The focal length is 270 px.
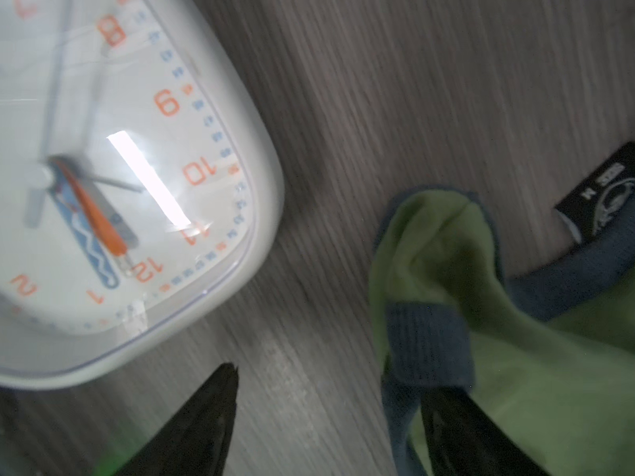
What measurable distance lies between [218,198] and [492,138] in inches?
4.04

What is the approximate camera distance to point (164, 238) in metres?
0.07

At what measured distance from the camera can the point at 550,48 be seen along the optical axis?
0.317 feet

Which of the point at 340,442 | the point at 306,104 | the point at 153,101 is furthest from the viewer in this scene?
the point at 340,442

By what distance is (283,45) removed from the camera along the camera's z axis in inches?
3.59

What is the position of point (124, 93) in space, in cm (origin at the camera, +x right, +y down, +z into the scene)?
(-4.4, -3.1, 6.1)

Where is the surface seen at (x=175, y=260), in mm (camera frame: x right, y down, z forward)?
(-38, 5, 72)

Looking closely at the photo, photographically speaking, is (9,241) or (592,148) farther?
(592,148)

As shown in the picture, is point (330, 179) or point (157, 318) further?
point (330, 179)

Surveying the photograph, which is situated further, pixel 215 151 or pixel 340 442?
pixel 340 442

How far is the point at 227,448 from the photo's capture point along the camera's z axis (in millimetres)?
90

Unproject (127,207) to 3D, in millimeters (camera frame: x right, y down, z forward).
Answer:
(-48, -7, 68)

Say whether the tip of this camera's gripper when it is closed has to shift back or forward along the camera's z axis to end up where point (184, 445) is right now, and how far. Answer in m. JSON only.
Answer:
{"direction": "back", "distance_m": 0.032}

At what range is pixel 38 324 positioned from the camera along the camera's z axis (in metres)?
0.07

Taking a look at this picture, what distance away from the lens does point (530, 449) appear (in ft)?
0.41

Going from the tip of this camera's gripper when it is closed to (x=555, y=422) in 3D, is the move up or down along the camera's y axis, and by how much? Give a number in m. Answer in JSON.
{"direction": "down", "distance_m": 0.030}

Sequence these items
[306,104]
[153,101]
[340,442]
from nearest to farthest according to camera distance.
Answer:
[153,101]
[306,104]
[340,442]

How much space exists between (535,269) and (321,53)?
120 mm

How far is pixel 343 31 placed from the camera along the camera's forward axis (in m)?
0.09

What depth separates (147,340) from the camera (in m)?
0.07

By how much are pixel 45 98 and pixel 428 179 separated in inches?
4.46

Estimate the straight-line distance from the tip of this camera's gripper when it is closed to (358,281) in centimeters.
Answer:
3.8

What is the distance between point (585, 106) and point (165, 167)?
0.15 m

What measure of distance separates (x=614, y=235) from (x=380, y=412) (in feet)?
0.40

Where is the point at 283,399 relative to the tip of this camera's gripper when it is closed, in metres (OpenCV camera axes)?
(-0.015, 0.017, 0.022)

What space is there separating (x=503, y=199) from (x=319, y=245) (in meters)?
0.08

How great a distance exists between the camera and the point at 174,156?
0.07m
